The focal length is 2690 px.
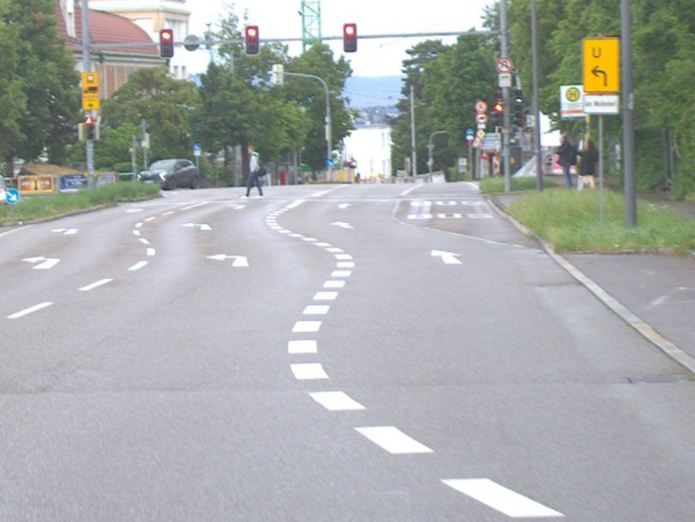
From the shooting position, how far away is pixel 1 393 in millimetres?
19070

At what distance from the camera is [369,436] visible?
616 inches

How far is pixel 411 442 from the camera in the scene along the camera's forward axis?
50.7 ft

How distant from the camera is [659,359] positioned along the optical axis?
21602 millimetres

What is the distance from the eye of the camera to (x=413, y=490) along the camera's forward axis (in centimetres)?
1292

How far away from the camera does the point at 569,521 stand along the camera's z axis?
11.9 m
